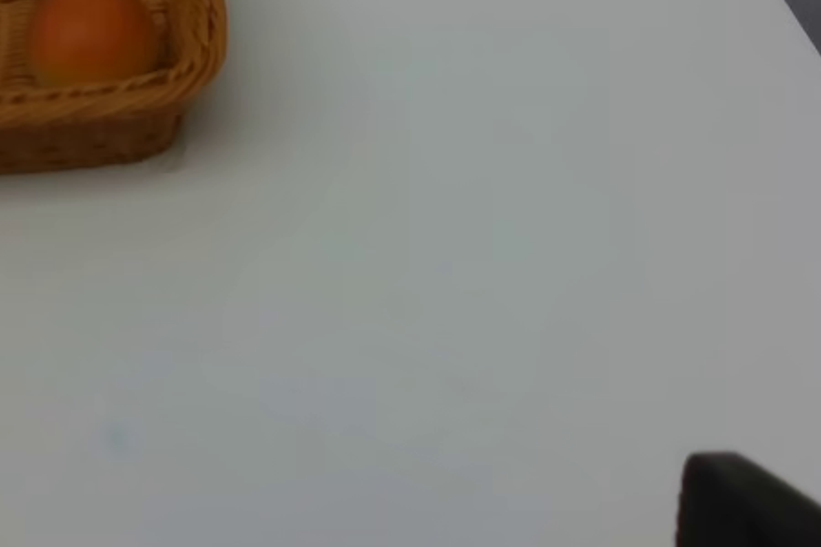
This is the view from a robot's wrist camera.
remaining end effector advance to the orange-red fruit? 17.3 inches.
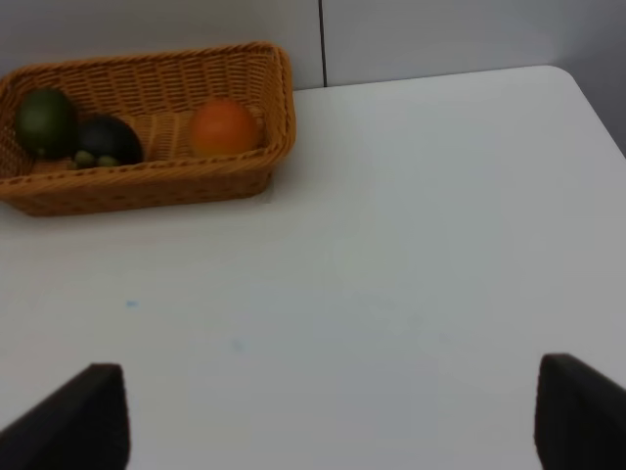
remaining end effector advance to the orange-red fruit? 17.3 inches.
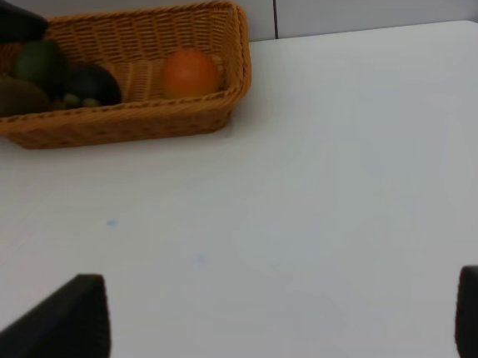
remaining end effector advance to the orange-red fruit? 17.3 inches.
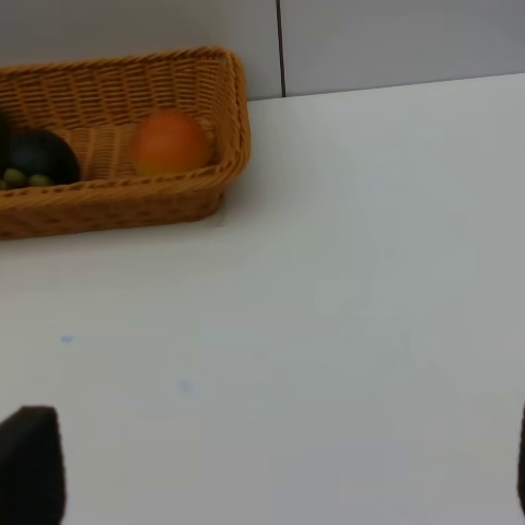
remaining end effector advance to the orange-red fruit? 17.3 inches.
